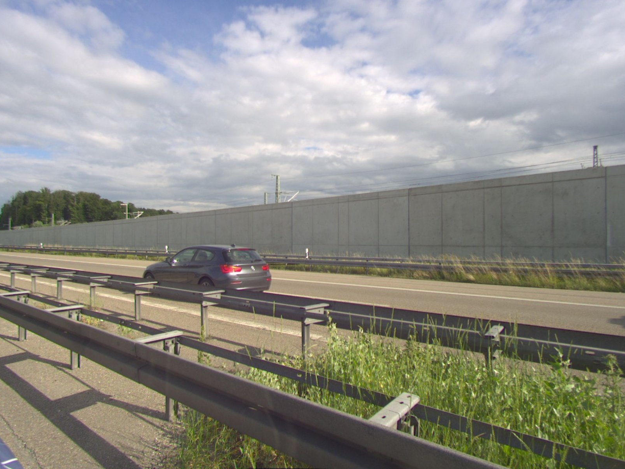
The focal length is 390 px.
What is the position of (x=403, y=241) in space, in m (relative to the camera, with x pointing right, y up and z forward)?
(5.93, -0.42, 26.06)

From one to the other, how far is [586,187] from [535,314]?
49.3ft

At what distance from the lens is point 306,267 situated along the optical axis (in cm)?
765

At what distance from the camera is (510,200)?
22.3 m

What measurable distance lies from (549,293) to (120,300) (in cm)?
1315

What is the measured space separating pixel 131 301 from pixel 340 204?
2070cm

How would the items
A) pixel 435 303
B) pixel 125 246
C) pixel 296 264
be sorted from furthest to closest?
pixel 125 246 > pixel 435 303 > pixel 296 264

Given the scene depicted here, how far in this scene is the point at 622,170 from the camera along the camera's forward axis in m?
19.5

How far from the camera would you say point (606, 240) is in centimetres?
1977

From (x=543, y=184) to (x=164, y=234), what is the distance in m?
36.0

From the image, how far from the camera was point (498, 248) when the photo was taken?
22671 millimetres

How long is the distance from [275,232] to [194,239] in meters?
11.4

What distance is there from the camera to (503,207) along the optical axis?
886 inches

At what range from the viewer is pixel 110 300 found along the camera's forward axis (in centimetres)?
964

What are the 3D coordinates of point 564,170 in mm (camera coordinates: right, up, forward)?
(12845, 3169, 20887)

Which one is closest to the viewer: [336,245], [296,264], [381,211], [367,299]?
[296,264]

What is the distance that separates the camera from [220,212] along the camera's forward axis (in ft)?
123

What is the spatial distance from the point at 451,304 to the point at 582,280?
8.52 m

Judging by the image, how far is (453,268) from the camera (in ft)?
59.9

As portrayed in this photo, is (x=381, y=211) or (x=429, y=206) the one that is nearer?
(x=429, y=206)

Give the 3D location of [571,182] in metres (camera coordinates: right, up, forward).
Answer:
(13.09, 2.56, 20.69)

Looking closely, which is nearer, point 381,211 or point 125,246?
point 381,211

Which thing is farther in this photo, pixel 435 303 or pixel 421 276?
pixel 421 276
